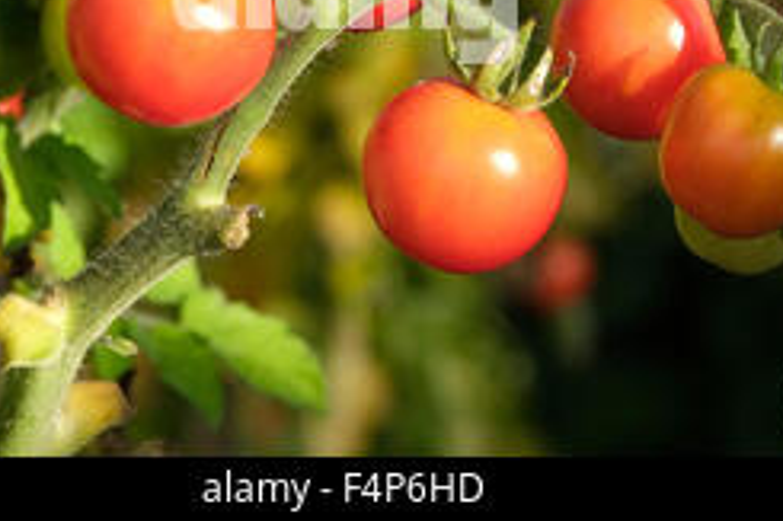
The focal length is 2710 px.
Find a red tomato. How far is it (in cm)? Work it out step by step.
Pixel: (167, 30)
Edges: (71, 1), (270, 62)
Size in the image = sqrt((270 - 71)^2 + (62 - 1)^2) = 208 px
Actual size ≈ 3.1 cm
Distance = focal length * actual size / size in the image = 2710 * 3.1 / 208 = 40.4 cm
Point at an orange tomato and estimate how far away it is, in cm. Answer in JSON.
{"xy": [743, 155], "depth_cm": 40.5}
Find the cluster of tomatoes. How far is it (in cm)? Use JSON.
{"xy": [231, 36], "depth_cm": 39.9}
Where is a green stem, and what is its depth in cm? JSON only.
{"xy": [218, 167], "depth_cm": 38.8}
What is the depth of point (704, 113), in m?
0.416
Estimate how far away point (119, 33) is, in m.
0.408
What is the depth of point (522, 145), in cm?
41.9
